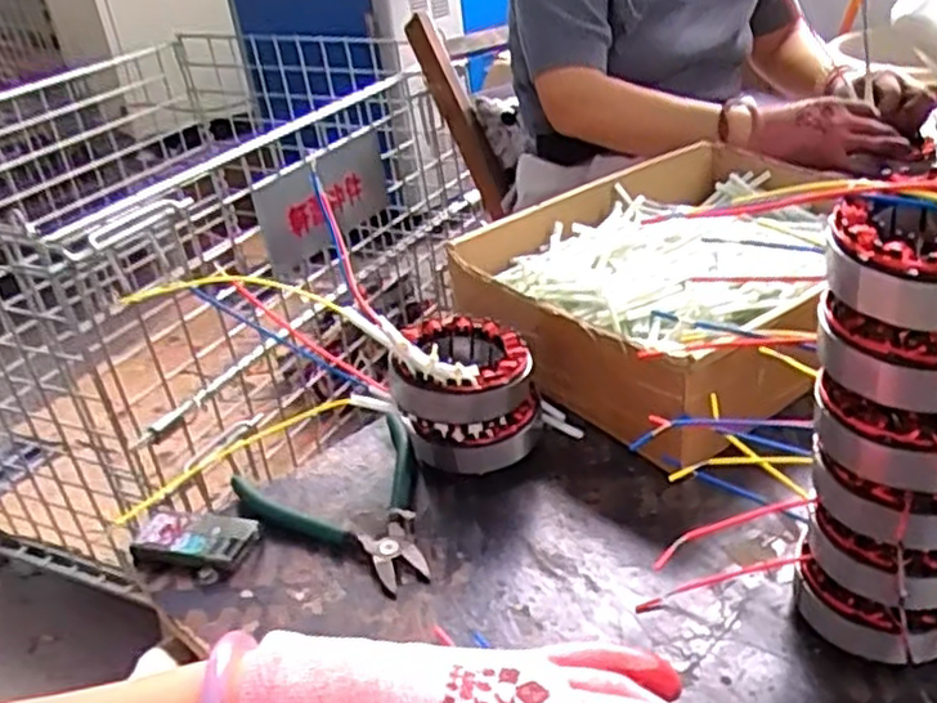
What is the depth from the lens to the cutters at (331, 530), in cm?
53.4
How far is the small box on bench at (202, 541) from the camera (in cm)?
52.4
